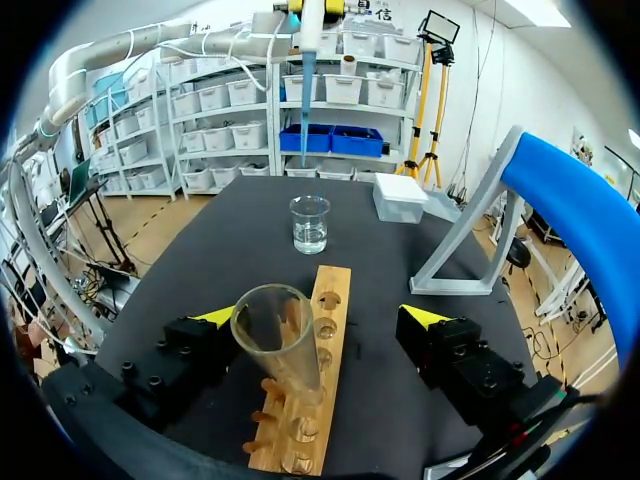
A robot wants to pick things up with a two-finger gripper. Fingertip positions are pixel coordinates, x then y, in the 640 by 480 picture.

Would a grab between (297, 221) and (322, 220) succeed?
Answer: No

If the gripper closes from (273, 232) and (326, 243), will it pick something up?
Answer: No

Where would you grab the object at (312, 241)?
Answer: [[285, 221], [335, 220]]

